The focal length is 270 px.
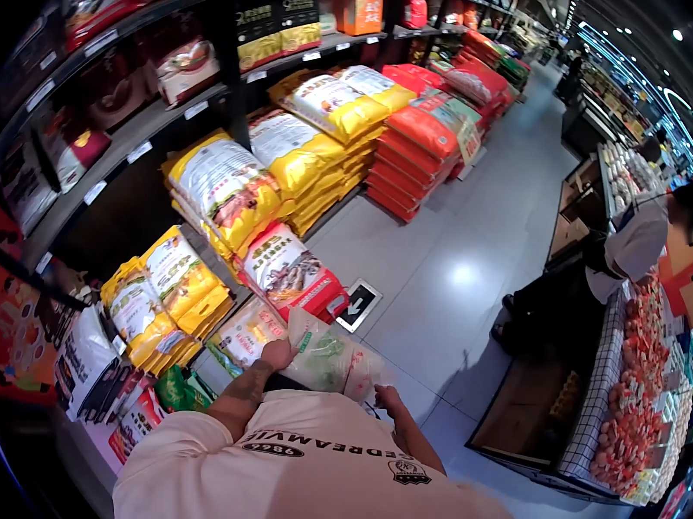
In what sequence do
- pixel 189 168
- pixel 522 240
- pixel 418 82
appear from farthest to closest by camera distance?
pixel 522 240, pixel 418 82, pixel 189 168

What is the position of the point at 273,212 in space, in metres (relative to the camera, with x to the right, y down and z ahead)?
(-0.319, -0.204, 1.113)

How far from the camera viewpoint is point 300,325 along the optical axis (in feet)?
2.48

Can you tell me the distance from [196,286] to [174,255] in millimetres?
199

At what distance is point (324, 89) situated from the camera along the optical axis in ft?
3.98

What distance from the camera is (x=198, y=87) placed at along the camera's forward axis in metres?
0.72

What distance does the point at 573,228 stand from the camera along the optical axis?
1.59 meters

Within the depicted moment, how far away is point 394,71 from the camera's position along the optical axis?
1633mm

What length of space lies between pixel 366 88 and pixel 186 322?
1583 millimetres

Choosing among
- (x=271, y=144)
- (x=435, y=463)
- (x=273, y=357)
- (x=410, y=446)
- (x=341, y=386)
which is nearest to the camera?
(x=435, y=463)

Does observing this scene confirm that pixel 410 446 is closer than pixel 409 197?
Yes

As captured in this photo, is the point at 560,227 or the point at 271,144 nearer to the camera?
the point at 271,144

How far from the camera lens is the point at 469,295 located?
1.59m

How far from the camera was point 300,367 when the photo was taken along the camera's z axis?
2.292 feet

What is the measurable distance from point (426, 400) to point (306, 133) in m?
1.57

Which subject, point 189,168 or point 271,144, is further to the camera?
point 271,144

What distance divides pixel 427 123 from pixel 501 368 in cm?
150.9

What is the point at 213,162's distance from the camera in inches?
38.50

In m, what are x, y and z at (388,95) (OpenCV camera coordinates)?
(0.237, -0.982, 1.360)

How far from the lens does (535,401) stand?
3.480 feet

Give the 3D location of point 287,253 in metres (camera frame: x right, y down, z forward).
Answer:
(-0.251, -0.025, 1.114)

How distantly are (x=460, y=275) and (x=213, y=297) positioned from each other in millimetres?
1485

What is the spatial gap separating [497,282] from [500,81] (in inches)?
57.58
